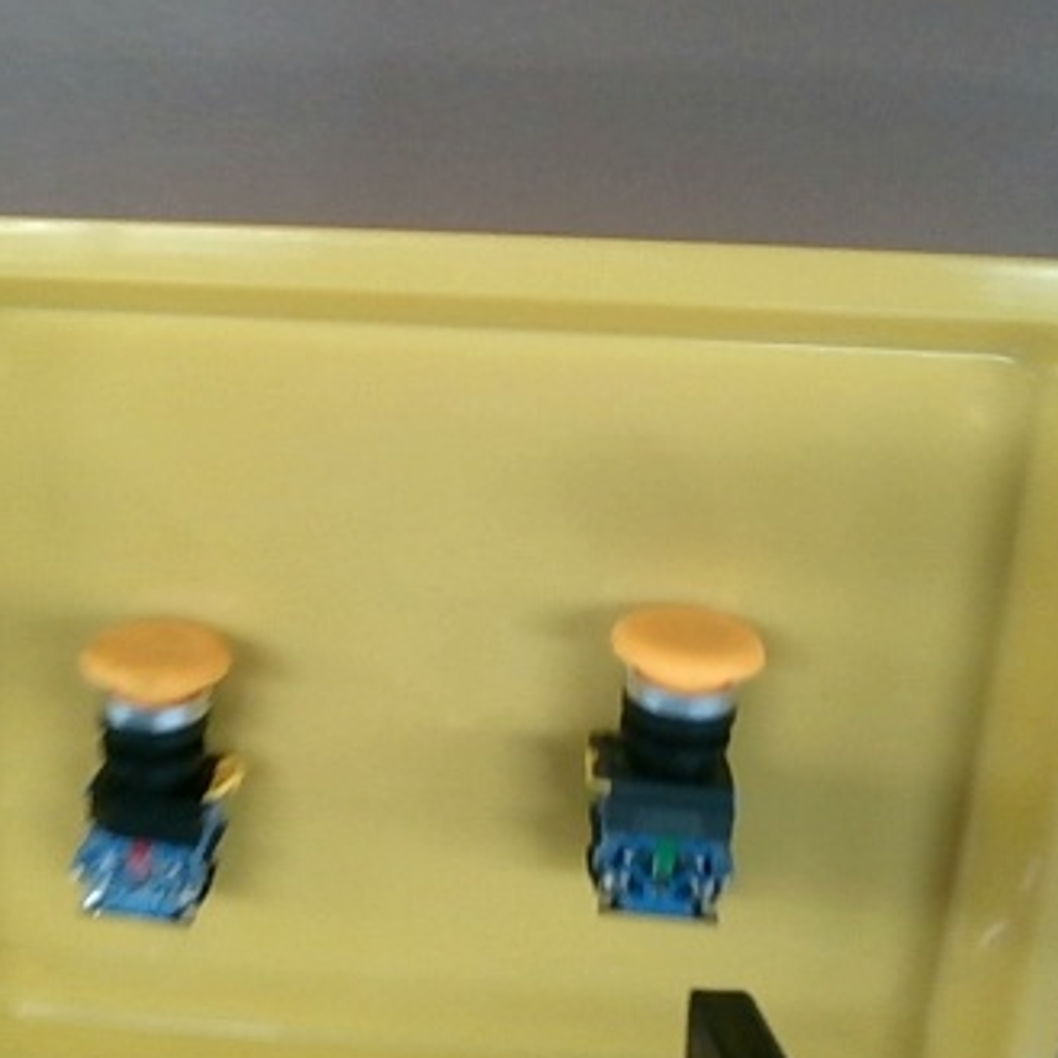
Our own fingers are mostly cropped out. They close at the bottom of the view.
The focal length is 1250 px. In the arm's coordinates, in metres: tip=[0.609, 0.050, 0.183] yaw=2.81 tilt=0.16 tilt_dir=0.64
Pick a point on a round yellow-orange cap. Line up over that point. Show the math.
Round yellow-orange cap: at (689, 651)
Spot straight below the gripper: (429, 622)
Gap right in the image ≈ 0.068 m
Gap up in the image ≈ 0.000 m
Image right, in the arm's axes = (cos(yaw), sin(yaw)) = (cos(2.81), sin(2.81)) = (-0.946, 0.326)
Image up, in the arm's axes = (-sin(yaw), cos(yaw)) = (-0.326, -0.946)
Move = gap right × image right + gap up × image up = 0.068 × (-0.946, 0.326) + 0.000 × (-0.326, -0.946) = (-0.064, 0.022) m
Target = tip + move = (0.609, 0.050) + (-0.064, 0.022) = (0.545, 0.072) m
Distance to move = √((-0.064)² + 0.022²) = 0.068 m
Lined up already (within 0.02 m)? 0.068 ≥ 0.02, so no
